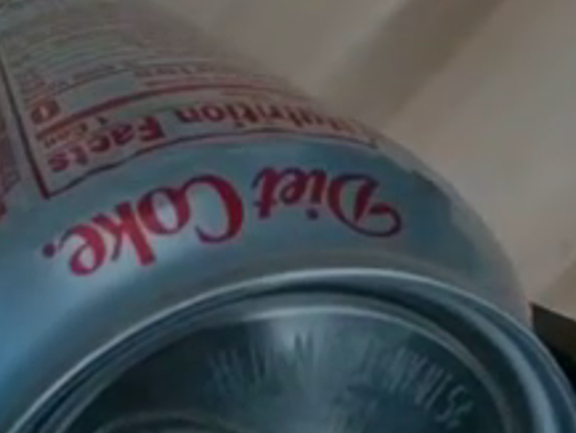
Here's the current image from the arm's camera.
Euclidean distance the Diet Coke can at <208, 344> to the point at <569, 38>: 35.9 centimetres.
depth reading for the Diet Coke can at <208, 344>: 6.6 centimetres.
the point at <120, 213> range from camera: 6.5 centimetres.
sensor-to-point at <388, 205> distance: 7.3 centimetres.
